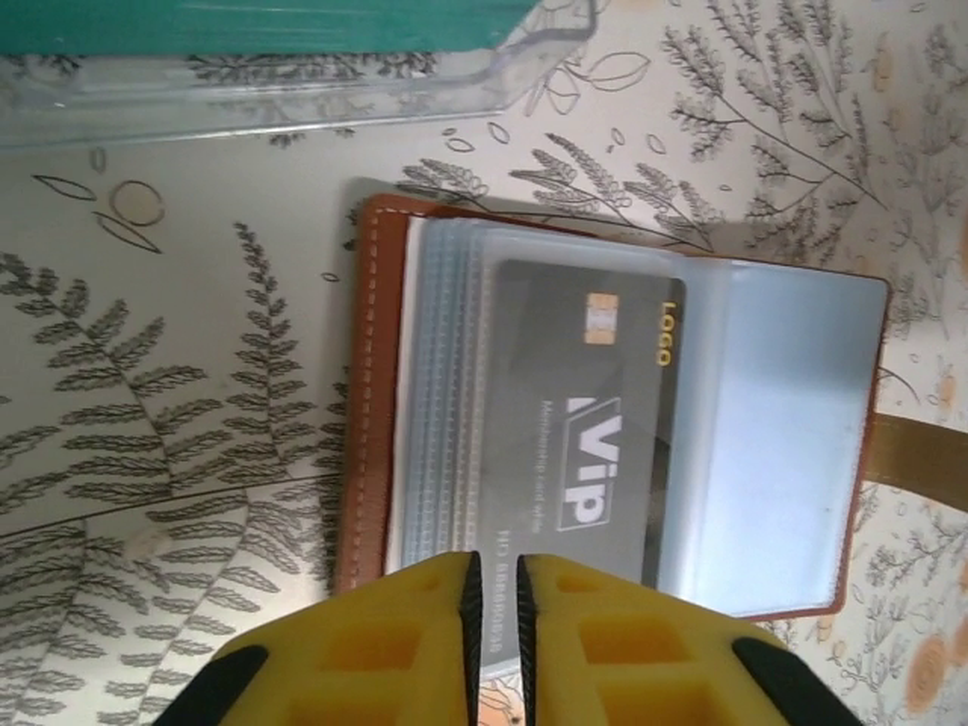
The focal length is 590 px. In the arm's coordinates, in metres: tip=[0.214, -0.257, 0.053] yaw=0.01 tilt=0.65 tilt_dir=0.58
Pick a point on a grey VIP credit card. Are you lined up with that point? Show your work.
Grey VIP credit card: at (583, 348)
Where the gripper would land if it went straight down: (421, 522)
Error right in the picture: about 0.038 m
Error up in the picture: about 0.033 m
Picture right, in the arm's axes = (cos(yaw), sin(yaw)) = (cos(0.01), sin(0.01)) = (1.000, 0.010)
Picture up, in the arm's axes = (-sin(yaw), cos(yaw)) = (-0.010, 1.000)
Move = error right * picture right + error up * picture up = 0.038 * (1.000, 0.010) + 0.033 * (-0.010, 1.000) = (0.038, 0.033) m
New position = tip + move = (0.214, -0.257) + (0.038, 0.033) = (0.252, -0.224) m
Length of the move = sqrt(0.038^2 + 0.033^2) = 0.050 m
Lined up (within 0.02 m)? 0.050 >= 0.02, so no
